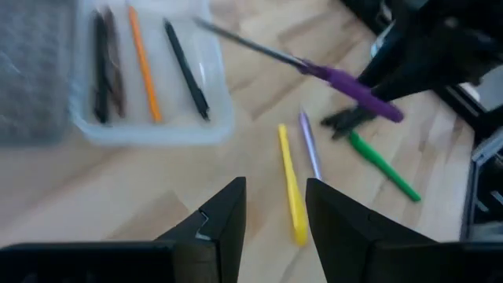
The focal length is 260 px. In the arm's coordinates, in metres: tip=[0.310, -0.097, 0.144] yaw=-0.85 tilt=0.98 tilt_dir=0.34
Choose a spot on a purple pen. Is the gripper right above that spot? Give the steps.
Purple pen: pixel (309, 145)
Going straight down, the gripper lands at: (187, 240)
Offset right in the image ≈ 0.136 m
Offset up in the image ≈ 0.123 m
Image right, in the arm's axes = (cos(yaw), sin(yaw)) = (cos(-0.85), sin(-0.85)) = (0.660, -0.751)
Image up, in the arm's axes = (-sin(yaw), cos(yaw)) = (0.751, 0.660)
Move = offset right * image right + offset up * image up = 0.136 * (0.660, -0.751) + 0.123 * (0.751, 0.660) = (0.182, -0.021) m
Target = tip + move = (0.310, -0.097) + (0.182, -0.021) = (0.492, -0.118) m
Length of the move = sqrt(0.182^2 + (-0.021)^2) = 0.183 m
Lined up (within 0.02 m)? 0.183 >= 0.02, so no
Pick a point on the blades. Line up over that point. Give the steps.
Blades: pixel (244, 42)
Going straight down, the gripper lands at: (187, 240)
Offset right in the image ≈ 0.043 m
Offset up in the image ≈ 0.271 m
Image right, in the arm's axes = (cos(yaw), sin(yaw)) = (cos(-0.85), sin(-0.85)) = (0.660, -0.751)
Image up, in the arm's axes = (-sin(yaw), cos(yaw)) = (0.751, 0.660)
Move = offset right * image right + offset up * image up = 0.043 * (0.660, -0.751) + 0.271 * (0.751, 0.660) = (0.232, 0.147) m
Target = tip + move = (0.310, -0.097) + (0.232, 0.147) = (0.542, 0.050) m
Length of the move = sqrt(0.232^2 + 0.147^2) = 0.275 m
Lined up before moving (within 0.02 m)? 0.275 >= 0.02, so no
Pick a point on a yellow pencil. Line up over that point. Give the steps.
Yellow pencil: pixel (293, 189)
Going straight down, the gripper lands at: (187, 240)
Offset right in the image ≈ 0.108 m
Offset up in the image ≈ 0.062 m
Image right, in the arm's axes = (cos(yaw), sin(yaw)) = (cos(-0.85), sin(-0.85)) = (0.660, -0.751)
Image up, in the arm's axes = (-sin(yaw), cos(yaw)) = (0.751, 0.660)
Move = offset right * image right + offset up * image up = 0.108 * (0.660, -0.751) + 0.062 * (0.751, 0.660) = (0.118, -0.040) m
Target = tip + move = (0.310, -0.097) + (0.118, -0.040) = (0.428, -0.137) m
Length of the move = sqrt(0.118^2 + (-0.040)^2) = 0.125 m
Lined up before moving (within 0.02 m)? 0.125 >= 0.02, so no
